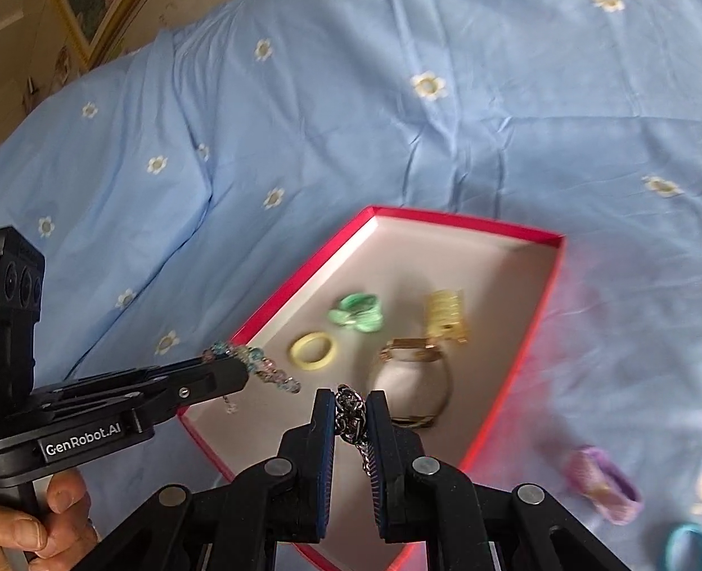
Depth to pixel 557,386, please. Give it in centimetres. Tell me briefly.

Its depth is about 18 centimetres.

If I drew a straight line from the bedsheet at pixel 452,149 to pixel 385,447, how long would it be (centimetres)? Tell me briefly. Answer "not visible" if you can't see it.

I'd say 43 centimetres.

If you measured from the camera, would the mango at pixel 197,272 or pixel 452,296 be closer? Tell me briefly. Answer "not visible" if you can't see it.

not visible

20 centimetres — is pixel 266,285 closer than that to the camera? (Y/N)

N

